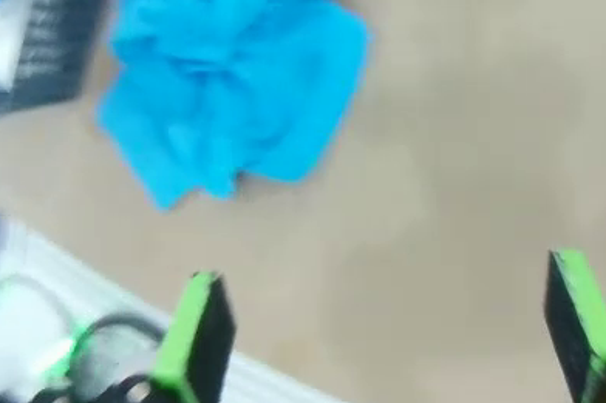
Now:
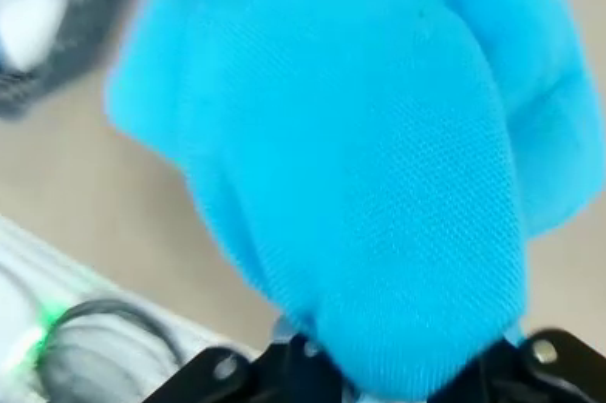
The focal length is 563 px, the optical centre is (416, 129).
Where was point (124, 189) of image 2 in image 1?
[100, 191]
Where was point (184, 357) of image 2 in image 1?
hidden
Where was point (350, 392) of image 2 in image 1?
on the gripper
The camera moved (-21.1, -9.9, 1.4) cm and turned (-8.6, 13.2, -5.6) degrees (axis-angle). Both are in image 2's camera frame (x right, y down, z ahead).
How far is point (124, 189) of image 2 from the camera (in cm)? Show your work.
Same point in image 1: (100, 191)
Lens distortion: too large to triangulate
Depth by eye ≈ 44.0 cm
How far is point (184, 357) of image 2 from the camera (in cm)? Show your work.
Same point in image 1: hidden, so can't triangulate
Depth by eye ≈ 64.1 cm
